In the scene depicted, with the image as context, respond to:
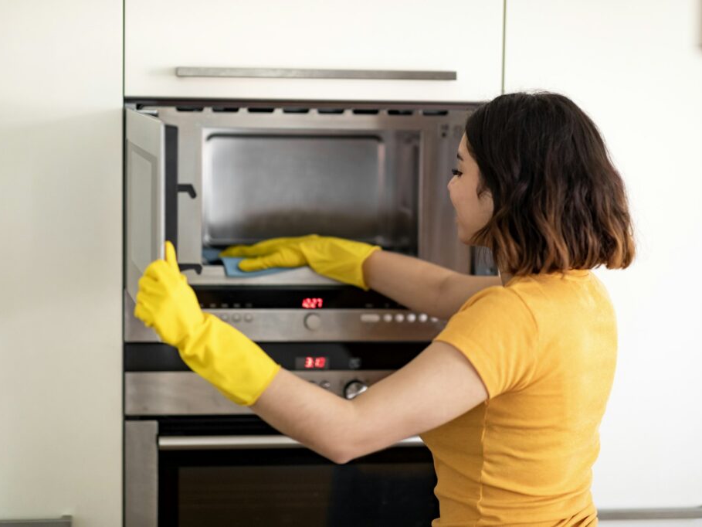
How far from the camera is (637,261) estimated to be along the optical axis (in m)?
1.60

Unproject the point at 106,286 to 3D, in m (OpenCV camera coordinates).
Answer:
(-0.38, 0.04, 1.50)

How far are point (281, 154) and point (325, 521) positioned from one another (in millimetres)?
615

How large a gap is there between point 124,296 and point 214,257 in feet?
0.53

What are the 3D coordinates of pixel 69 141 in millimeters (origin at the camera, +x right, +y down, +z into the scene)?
(-434, -187, 1471)

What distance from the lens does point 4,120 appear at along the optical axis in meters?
1.46

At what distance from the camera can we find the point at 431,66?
1.52m

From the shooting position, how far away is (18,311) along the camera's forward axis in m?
1.49

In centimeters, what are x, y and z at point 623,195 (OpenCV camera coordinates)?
(33, -8, 116)

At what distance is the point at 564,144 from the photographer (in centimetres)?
113

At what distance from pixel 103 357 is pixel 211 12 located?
1.85 feet

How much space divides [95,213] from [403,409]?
0.69 m

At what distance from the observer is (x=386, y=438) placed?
105cm

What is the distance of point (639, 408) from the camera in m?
1.62

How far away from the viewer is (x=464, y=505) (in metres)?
1.18

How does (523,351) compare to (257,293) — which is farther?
(257,293)

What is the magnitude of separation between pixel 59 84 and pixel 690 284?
1077 mm

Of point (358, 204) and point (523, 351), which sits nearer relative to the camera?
point (523, 351)

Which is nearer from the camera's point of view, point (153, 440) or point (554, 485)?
point (554, 485)

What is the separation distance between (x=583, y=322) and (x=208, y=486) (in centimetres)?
71

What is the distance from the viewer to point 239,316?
153 centimetres
